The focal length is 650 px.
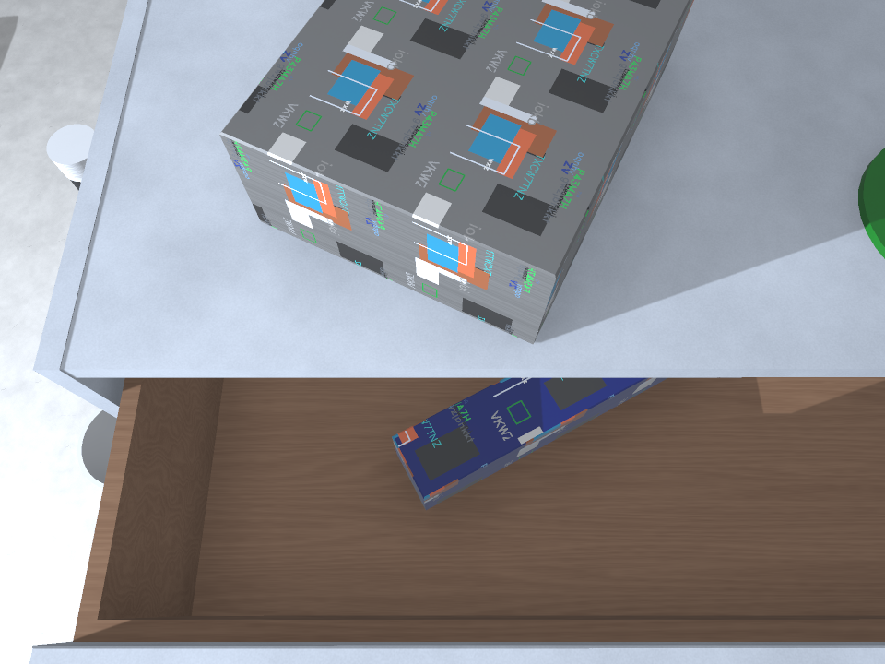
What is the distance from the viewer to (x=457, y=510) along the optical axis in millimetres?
378

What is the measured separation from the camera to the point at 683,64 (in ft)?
1.054

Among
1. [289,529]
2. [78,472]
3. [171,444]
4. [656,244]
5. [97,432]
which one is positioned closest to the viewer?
[656,244]

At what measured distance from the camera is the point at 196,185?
29.4 centimetres

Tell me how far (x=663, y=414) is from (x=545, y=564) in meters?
0.116

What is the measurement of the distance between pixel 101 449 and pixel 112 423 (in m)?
0.020

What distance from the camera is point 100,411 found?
1.503 ft

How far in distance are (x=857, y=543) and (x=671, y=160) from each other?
24.8cm

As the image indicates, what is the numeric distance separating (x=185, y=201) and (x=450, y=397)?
192 millimetres

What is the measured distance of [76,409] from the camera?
154.0 cm

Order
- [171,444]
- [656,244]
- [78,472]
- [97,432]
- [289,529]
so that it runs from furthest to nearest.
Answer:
1. [78,472]
2. [97,432]
3. [289,529]
4. [171,444]
5. [656,244]

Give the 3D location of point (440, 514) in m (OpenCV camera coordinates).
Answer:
(-0.001, 0.105, 0.377)

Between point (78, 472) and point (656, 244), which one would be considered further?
point (78, 472)

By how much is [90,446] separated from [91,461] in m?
0.010

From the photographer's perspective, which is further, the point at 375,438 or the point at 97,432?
the point at 97,432

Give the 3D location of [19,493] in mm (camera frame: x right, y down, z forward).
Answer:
(-950, 363, 1465)

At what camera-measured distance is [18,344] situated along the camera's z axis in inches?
63.17

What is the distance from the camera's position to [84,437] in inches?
17.78

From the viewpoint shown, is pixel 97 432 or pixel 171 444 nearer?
pixel 171 444

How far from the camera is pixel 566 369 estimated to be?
10.25 inches

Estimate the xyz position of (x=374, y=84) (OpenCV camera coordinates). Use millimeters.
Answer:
(-25, -91, 240)

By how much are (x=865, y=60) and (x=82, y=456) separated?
52.0 centimetres

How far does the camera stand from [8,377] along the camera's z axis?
5.155ft
